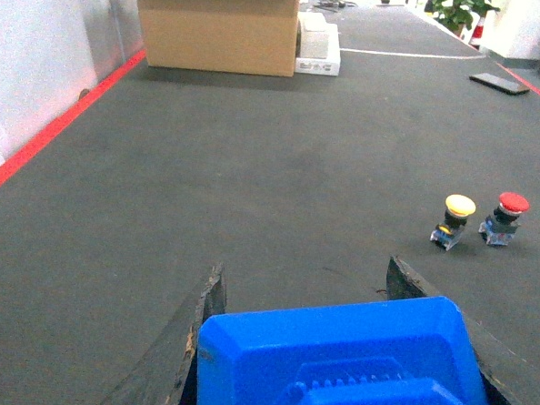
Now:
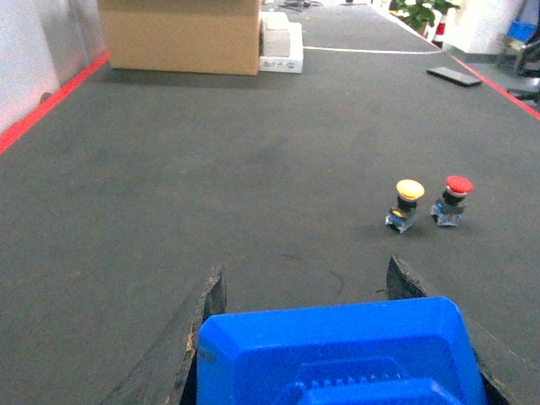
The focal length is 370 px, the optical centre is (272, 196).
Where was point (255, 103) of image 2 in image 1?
[292, 105]
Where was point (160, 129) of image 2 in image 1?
[196, 129]
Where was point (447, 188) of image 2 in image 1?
[500, 206]
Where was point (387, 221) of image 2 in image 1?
[432, 237]
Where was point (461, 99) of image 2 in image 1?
[507, 108]
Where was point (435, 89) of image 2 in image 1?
[478, 96]
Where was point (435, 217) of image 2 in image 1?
[483, 235]
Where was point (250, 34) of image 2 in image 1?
[288, 35]
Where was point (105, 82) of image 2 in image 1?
[141, 79]
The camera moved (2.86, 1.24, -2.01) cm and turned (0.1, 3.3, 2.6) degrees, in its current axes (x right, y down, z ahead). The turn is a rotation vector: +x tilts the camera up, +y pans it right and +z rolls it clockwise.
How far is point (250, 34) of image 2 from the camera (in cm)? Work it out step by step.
Same point in image 1: (288, 35)
Lens distortion: small
With the camera's turn undone = (288, 35) rotated by (-0.1, -3.3, -2.6) degrees = (259, 36)
Parallax in x = 259 - 250 = 9 px, too small to triangulate
Depth: about 107.3 cm
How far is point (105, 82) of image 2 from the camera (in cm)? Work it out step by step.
Same point in image 1: (141, 79)
Lens distortion: small
With the camera's turn undone = (141, 79) rotated by (-0.1, -3.3, -2.6) degrees = (111, 84)
Parallax in x = 111 - 105 = 6 px, too small to triangulate
Depth: about 105.9 cm
